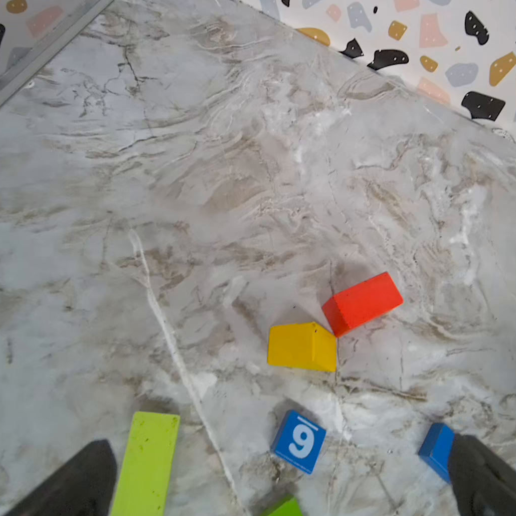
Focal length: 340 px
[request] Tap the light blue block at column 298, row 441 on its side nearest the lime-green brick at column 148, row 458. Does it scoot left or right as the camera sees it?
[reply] right
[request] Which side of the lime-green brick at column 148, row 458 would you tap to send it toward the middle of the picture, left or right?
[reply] left
